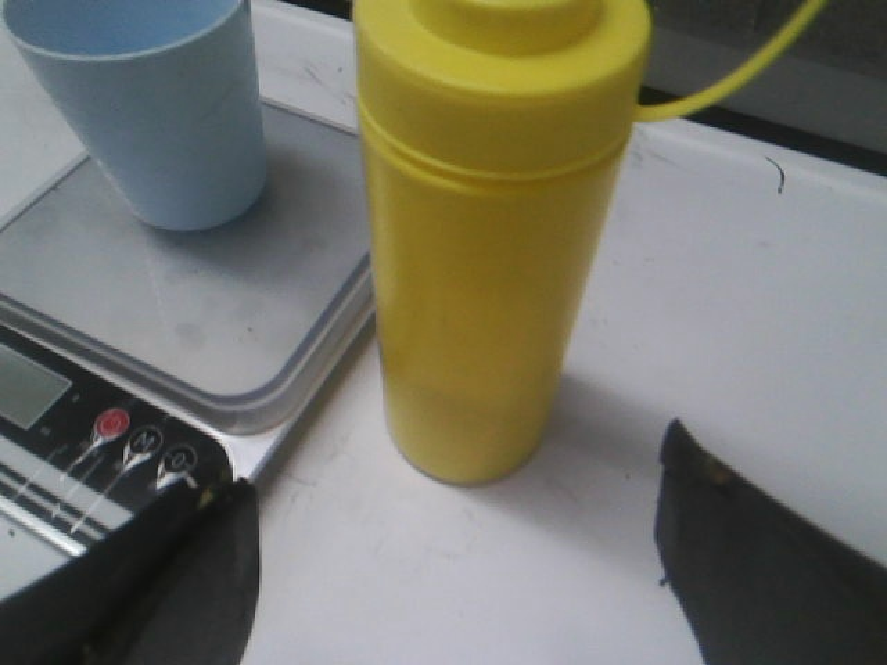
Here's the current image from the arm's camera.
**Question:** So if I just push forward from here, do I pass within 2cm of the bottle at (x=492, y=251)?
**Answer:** Nope

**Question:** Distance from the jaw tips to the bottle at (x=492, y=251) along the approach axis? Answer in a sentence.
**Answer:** Moving straight along its axis, the tool tip reaches the level of the bottle at (x=492, y=251) after 0.051m.

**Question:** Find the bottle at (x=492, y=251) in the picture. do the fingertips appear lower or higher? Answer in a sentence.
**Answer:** In the picture, the fingertips appear lower than the bottle at (x=492, y=251).

